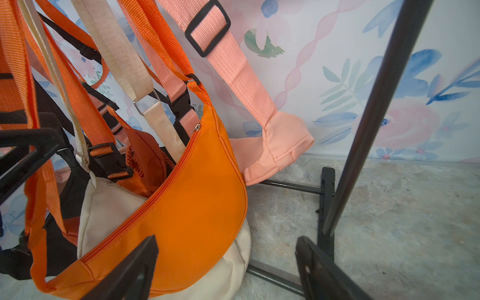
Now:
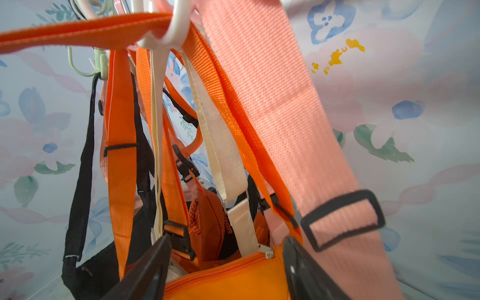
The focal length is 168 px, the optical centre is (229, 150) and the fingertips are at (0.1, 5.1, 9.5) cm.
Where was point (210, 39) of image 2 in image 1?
out of view
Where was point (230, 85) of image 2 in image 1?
out of view
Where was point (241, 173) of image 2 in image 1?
[142, 66]
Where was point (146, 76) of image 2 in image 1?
out of view
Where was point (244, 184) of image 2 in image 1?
[148, 79]
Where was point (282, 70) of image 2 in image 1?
out of view
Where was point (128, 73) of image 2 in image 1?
out of view
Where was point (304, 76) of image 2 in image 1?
out of view
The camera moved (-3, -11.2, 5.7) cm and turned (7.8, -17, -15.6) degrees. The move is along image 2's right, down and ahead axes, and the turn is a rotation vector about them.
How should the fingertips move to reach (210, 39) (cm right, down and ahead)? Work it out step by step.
Match in image 1: out of view, so can't triangulate
Depth ≈ 9.1 cm
Right of the camera ≈ -1.0 cm
Down from the camera ≈ -5.6 cm
Offset = (right, down, depth) - fingertips = (-1.0, -5.6, 9.1) - (0.1, 5.1, 9.5) = (-1.1, -10.7, -0.4) cm
Would the fingertips close on that exact spot? no
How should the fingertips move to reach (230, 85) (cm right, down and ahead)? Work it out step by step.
Match in image 1: out of view, so can't triangulate
Depth ≈ 9.9 cm
Right of the camera ≈ 0.1 cm
Down from the camera ≈ -3.5 cm
Offset = (right, down, depth) - fingertips = (0.1, -3.5, 9.9) - (0.1, 5.1, 9.5) = (0.0, -8.6, 0.4) cm
Would the fingertips close on that exact spot? no
